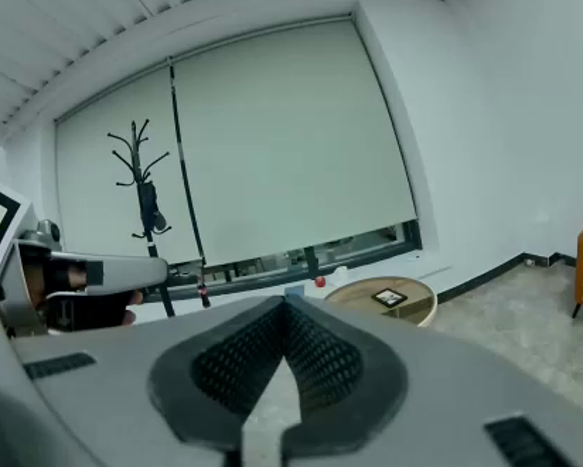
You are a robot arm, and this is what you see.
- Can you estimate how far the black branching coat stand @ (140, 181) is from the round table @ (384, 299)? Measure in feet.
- ~4.8 feet
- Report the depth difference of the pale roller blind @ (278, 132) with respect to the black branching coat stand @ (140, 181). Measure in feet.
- ~1.4 feet
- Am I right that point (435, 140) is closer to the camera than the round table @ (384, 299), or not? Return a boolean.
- False
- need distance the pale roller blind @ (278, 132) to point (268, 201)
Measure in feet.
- ~1.7 feet
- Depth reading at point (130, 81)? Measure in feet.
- ~4.6 feet
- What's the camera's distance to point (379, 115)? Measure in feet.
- ~4.7 feet
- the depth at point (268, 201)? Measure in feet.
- ~5.1 feet
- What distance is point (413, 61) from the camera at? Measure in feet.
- ~3.9 feet
